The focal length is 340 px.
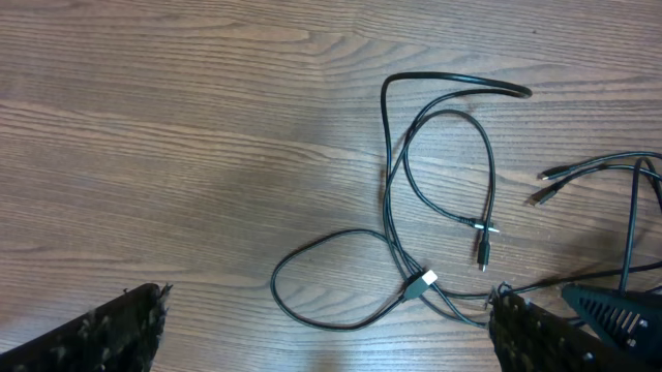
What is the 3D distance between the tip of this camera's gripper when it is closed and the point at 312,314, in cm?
31.8

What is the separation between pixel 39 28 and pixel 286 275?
1.313 feet

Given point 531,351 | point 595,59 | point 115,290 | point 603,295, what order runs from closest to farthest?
point 531,351
point 603,295
point 595,59
point 115,290

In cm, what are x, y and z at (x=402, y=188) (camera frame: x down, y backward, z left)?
(0.2, -37.6, -7.9)

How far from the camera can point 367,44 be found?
367 mm

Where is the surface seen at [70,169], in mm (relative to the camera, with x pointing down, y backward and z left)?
(-19, -392, 307)

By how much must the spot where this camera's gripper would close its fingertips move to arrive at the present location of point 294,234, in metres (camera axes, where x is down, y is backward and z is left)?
(0.021, -0.289, 0.042)

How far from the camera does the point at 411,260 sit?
0.379 metres

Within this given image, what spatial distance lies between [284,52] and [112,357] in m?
0.350

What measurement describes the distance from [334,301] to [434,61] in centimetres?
29.1

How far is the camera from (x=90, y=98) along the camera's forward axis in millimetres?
385

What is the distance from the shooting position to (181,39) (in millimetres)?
376

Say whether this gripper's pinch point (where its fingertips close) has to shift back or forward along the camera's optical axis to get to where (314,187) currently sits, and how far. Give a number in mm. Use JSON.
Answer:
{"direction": "forward", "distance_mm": 285}

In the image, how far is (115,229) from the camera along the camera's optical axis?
394 millimetres

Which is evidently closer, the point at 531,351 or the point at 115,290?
the point at 531,351

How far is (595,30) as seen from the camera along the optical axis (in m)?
0.357

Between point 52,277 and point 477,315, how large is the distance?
1.658 feet

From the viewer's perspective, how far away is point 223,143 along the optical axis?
381mm

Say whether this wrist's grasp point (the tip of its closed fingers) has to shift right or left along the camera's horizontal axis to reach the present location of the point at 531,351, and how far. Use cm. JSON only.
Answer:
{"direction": "right", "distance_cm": 4.8}

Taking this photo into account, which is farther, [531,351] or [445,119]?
[445,119]

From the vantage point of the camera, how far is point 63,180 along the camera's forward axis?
39.3 cm

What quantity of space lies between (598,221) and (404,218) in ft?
0.702

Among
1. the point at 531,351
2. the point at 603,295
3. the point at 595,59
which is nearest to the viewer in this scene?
the point at 531,351

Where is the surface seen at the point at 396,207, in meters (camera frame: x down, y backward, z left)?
(0.023, -0.378, -0.072)

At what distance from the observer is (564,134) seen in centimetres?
36.5

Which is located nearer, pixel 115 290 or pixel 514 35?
pixel 514 35

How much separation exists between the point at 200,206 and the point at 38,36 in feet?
0.881
